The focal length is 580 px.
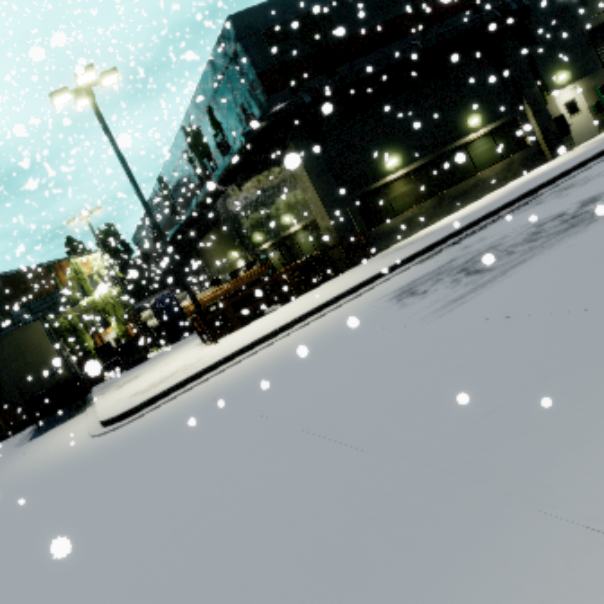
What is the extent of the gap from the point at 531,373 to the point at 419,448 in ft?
4.53

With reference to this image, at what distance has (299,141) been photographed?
920 inches

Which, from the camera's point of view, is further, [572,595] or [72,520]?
[72,520]

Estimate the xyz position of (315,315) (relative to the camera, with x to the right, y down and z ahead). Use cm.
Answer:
(25, 41, 1613)

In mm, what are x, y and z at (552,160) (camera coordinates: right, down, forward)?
(10229, -5839, 26303)

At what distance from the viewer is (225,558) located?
15.3 ft

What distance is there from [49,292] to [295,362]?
28964mm

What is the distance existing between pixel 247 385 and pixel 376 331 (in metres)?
2.77

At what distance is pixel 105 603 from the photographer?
4796 mm

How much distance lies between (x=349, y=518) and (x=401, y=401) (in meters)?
2.23

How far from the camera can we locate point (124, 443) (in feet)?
37.9

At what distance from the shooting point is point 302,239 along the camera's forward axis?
27.2m

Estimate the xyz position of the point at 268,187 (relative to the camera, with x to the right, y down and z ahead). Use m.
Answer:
(-1.76, -5.32, 27.41)

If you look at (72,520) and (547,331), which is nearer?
(547,331)

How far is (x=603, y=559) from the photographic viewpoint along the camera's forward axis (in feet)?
9.93

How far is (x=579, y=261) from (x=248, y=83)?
733 inches

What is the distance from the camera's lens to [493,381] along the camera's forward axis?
591 centimetres

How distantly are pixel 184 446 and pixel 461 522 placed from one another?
600 centimetres

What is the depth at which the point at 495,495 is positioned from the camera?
396 cm

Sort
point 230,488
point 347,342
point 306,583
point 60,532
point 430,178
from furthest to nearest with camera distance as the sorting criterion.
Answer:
1. point 430,178
2. point 347,342
3. point 60,532
4. point 230,488
5. point 306,583

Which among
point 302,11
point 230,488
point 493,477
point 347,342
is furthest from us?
point 302,11

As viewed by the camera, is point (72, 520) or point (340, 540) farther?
point (72, 520)

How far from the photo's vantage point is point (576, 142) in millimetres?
28774
